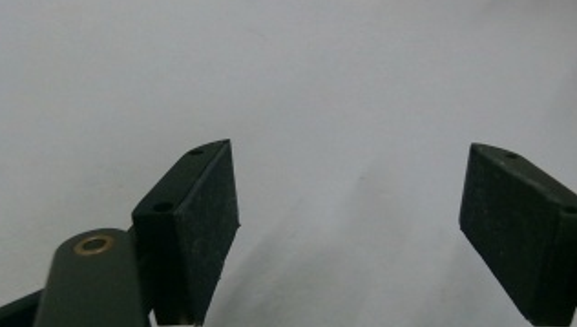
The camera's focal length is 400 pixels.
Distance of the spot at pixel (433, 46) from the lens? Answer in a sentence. The distance between the lens and the spot at pixel (433, 46) is 7.4in.
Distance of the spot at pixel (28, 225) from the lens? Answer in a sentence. The distance between the lens and the spot at pixel (28, 225) is 5.2in.
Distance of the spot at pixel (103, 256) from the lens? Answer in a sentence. The distance between the lens and the spot at pixel (103, 256) is 2.7in.
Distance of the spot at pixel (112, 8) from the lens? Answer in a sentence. The distance between the lens and the spot at pixel (112, 8) is 7.8in.
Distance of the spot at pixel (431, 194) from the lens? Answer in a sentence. The distance between the lens and the spot at pixel (431, 194) is 5.5in.
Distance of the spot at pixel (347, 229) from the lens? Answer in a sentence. The distance between the lens and the spot at pixel (347, 229) is 5.2in.
